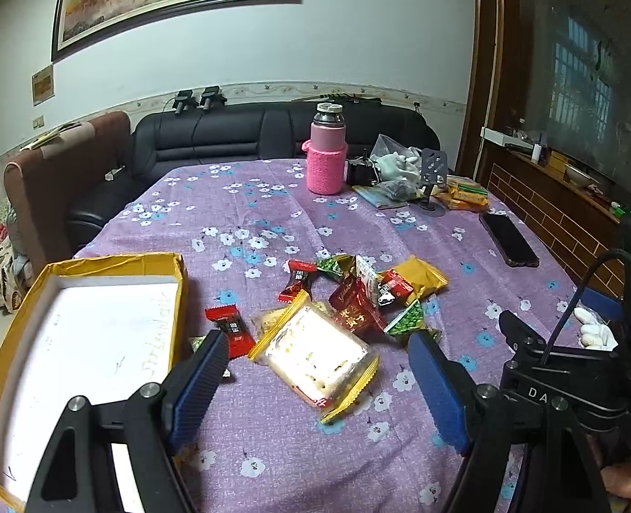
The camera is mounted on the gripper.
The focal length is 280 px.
Query: Depth estimate for the spot at column 291, row 186, please. I need it in mm. Return JSON.
Result: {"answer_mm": 590}
Query: Distance from camera to the spot at column 89, row 349 minus distance to the purple cloth at column 302, row 476: what is it? I need it in mm. Return JSON.
Result: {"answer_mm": 58}
Query: So which is further, the spot at column 104, row 344 or the spot at column 344, row 67? Return JSON.
Result: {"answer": "spot at column 344, row 67"}
